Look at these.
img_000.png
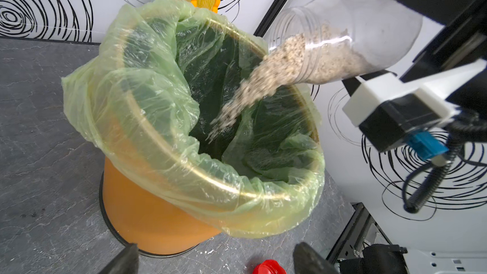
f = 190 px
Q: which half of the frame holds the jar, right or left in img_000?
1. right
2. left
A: 1. right
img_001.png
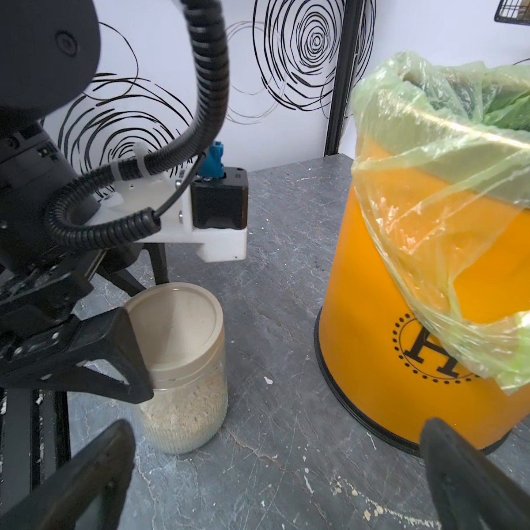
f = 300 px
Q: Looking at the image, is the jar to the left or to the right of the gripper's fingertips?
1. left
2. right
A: 1. left
